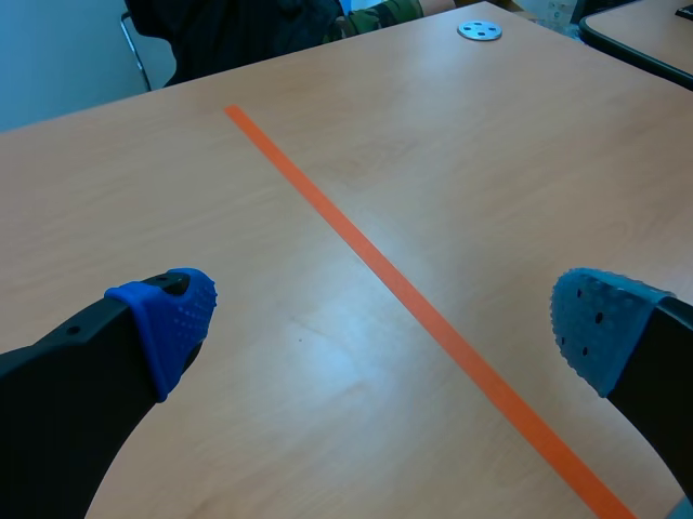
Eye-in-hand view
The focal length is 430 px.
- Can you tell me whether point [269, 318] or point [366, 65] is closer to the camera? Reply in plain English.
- Point [269, 318] is the nearer one.
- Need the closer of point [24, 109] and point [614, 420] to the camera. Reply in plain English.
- Point [614, 420] is nearer.
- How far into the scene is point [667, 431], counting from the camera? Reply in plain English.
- That's 80 mm.
